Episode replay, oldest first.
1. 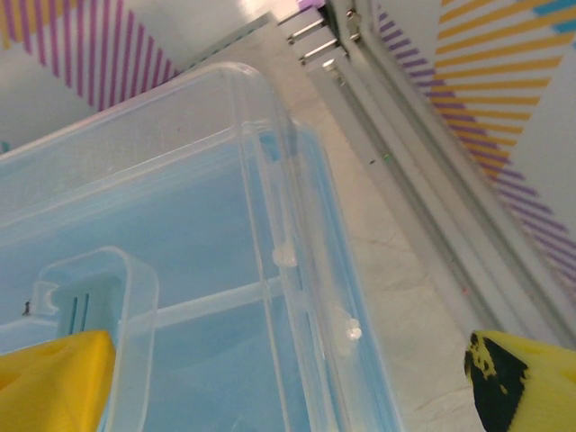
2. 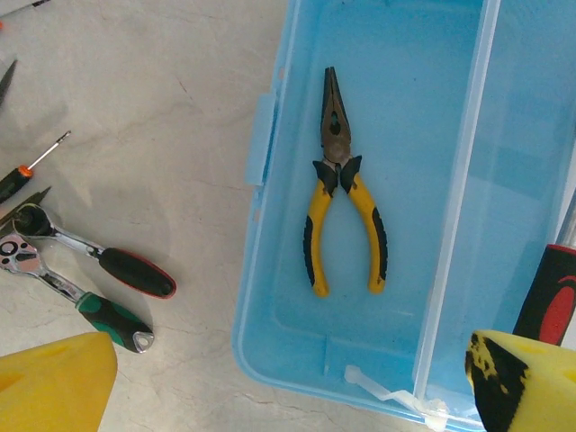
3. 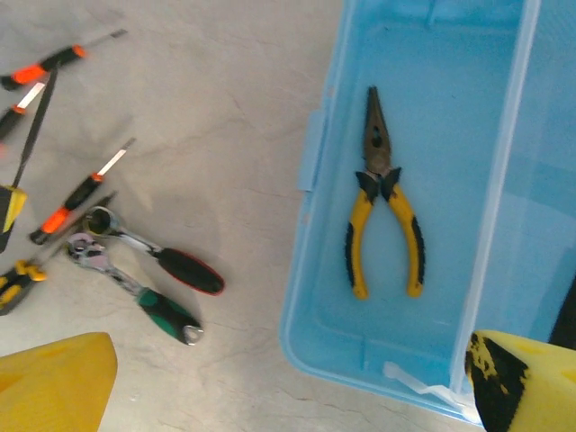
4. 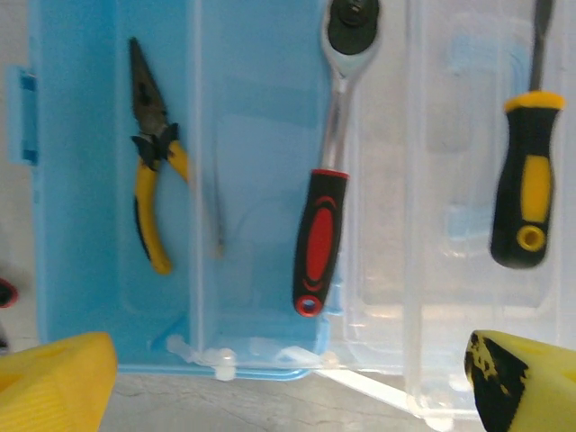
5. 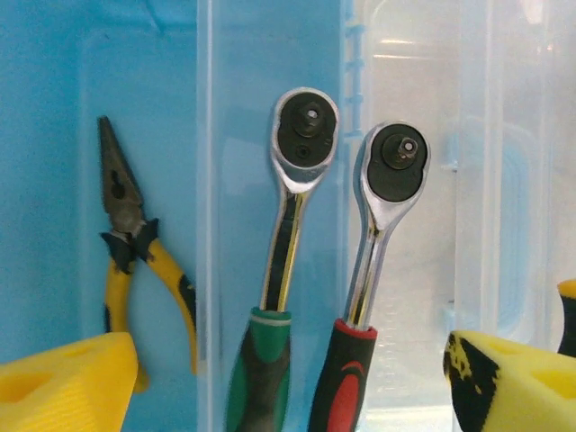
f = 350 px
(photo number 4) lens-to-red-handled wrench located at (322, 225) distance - 15.4 cm
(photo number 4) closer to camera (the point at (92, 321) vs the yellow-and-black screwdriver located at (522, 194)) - The yellow-and-black screwdriver located at (522, 194)
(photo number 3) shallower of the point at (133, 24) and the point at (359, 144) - The point at (359, 144)
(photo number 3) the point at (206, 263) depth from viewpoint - 31.1 cm
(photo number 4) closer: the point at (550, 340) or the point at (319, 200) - The point at (319, 200)
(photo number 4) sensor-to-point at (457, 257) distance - 23.9 cm
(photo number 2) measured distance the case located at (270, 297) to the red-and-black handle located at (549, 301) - 17.0 cm
